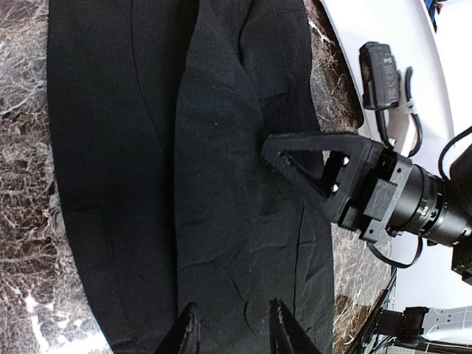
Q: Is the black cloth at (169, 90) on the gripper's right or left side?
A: left
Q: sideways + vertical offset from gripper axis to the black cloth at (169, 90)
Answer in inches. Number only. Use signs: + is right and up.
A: [-1.7, 3.0]
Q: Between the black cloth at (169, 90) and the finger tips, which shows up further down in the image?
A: the finger tips
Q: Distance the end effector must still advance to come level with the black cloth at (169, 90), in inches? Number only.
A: 4.1
